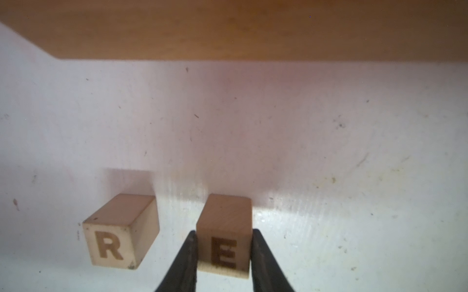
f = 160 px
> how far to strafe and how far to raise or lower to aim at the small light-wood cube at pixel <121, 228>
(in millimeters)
left 60, up 8
